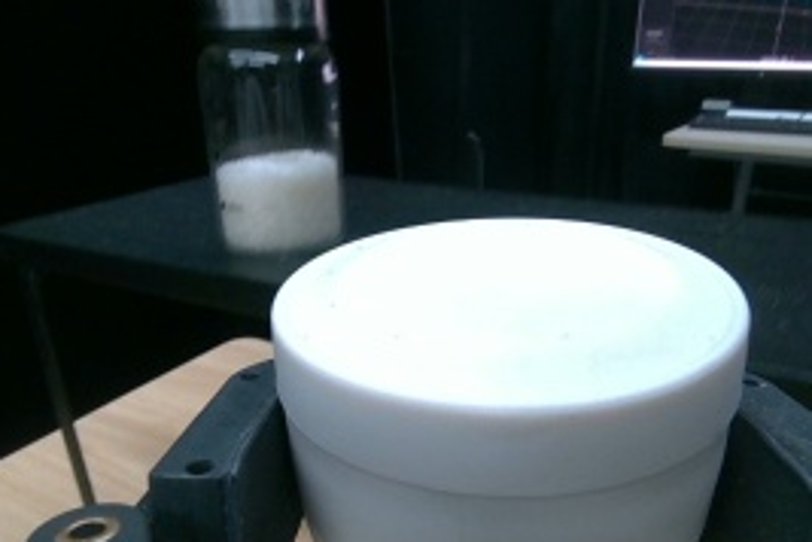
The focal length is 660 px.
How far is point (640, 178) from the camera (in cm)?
209.6
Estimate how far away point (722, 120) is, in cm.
167.3
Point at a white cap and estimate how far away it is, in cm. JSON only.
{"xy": [506, 388], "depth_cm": 6.4}
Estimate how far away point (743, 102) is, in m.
1.794
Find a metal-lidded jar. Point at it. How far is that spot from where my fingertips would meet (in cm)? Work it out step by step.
Where the fingertips would meet: pixel (487, 394), depth ≈ 11.2 cm
Metal-lidded jar: pixel (272, 129), depth ≈ 26.0 cm
Ahead = object depth − fingertip depth = 26.0 − 11.2 = 14.8 cm
Right of the fingertips ≈ -7.3 cm
Down from the fingertips ≈ -9.6 cm
Distance = √(ahead² + right² + down²) = √(14.8² + (-7.3)² + (-9.6)²) = 19.1 cm
